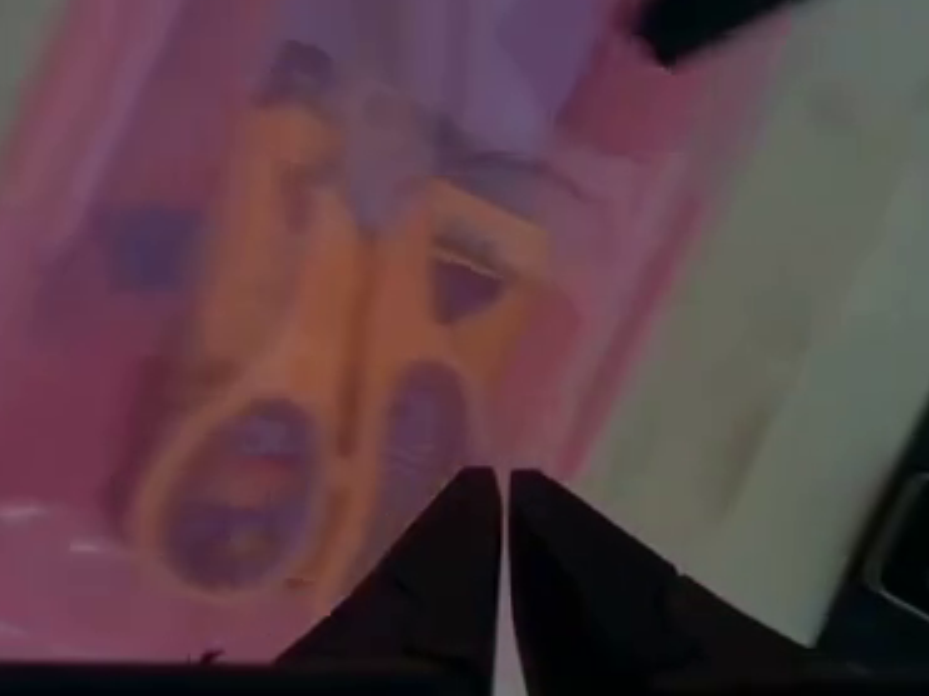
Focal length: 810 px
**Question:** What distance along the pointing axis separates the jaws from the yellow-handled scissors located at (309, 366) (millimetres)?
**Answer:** 104 millimetres

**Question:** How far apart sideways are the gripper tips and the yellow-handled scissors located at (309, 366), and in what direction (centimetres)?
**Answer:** 4.4 centimetres left

